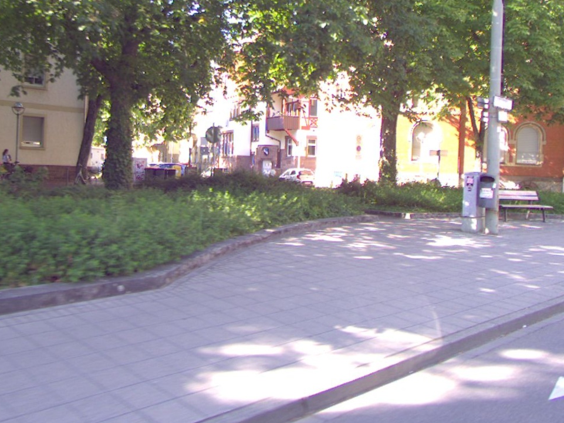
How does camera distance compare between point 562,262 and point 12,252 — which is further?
point 562,262

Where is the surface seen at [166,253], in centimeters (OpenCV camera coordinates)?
(-132, 46, 658)

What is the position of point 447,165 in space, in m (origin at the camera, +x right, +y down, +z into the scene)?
(10.47, -2.94, 40.38)

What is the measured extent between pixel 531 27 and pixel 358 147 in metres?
21.2

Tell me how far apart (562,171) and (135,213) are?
38.8 metres

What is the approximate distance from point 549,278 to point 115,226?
607 centimetres

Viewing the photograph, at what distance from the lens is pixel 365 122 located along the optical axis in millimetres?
42414

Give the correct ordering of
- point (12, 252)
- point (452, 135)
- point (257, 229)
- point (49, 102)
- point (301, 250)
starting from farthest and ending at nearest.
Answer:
point (452, 135) → point (49, 102) → point (257, 229) → point (301, 250) → point (12, 252)

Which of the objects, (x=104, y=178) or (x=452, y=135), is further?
(x=452, y=135)

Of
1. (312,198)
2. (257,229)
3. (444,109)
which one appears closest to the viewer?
(257,229)

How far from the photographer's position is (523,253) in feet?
36.0

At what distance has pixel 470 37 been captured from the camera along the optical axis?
20.5 meters

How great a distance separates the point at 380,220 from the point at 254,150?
161 feet

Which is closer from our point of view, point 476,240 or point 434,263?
point 434,263

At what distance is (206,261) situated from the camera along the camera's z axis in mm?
7565

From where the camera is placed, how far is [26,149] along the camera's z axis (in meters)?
27.7

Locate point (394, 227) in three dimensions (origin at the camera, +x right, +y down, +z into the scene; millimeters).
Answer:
(2316, 311, 13102)

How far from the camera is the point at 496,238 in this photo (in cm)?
1280

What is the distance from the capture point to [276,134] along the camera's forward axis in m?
60.9

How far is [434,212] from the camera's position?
671 inches

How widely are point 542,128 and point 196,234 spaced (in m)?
38.2

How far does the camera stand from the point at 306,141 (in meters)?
58.5

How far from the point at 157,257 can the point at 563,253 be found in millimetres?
8005
